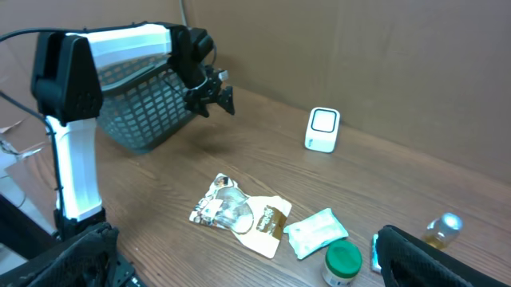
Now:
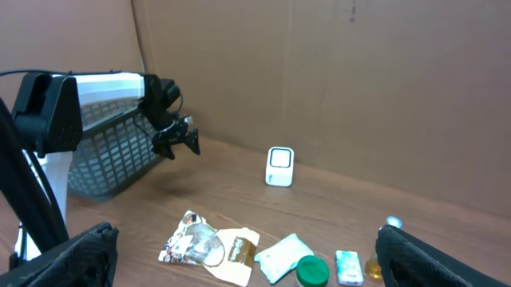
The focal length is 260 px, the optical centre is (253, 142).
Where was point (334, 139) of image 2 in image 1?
[390, 103]
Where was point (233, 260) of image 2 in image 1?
[261, 229]
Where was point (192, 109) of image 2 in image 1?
[230, 57]
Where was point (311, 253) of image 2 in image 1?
[345, 232]
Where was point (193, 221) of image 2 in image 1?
[225, 184]
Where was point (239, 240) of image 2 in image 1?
[269, 209]
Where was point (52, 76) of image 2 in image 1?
[65, 34]
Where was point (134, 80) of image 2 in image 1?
[159, 34]
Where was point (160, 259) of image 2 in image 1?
[191, 219]
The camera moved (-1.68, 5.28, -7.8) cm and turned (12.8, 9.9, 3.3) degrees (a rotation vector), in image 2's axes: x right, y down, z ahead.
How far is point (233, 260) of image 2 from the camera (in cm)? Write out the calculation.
In image 1: (261, 229)
Lens distortion: small
Without the rotation = (261, 229) rotated by (-12.8, -9.9, -3.3) degrees = (221, 302)
Disparity in y = 302 - 260 = 42 px
Pixels from centre = 302 - 142 = 160 px
Depth = (focal length * move down - pixels from centre * move ahead) / disparity = (260 * 5.28 - 160 * (-7.8)) / 42 = (1372.8 - (-1248)) / 42 = 2620.8 / 42 = 62.4 cm
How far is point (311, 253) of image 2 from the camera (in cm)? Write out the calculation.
In image 1: (345, 232)
Lens distortion: small
Without the rotation = (345, 232) rotated by (-12.8, -9.9, -3.3) degrees = (311, 292)
Disparity in y = 292 - 253 = 39 px
Pixels from centre = 292 - 142 = 150 px
Depth = (focal length * move down - pixels from centre * move ahead) / disparity = (260 * 5.28 - 150 * (-7.8)) / 39 = (1372.8 - (-1170)) / 39 = 2542.8 / 39 = 65.2 cm
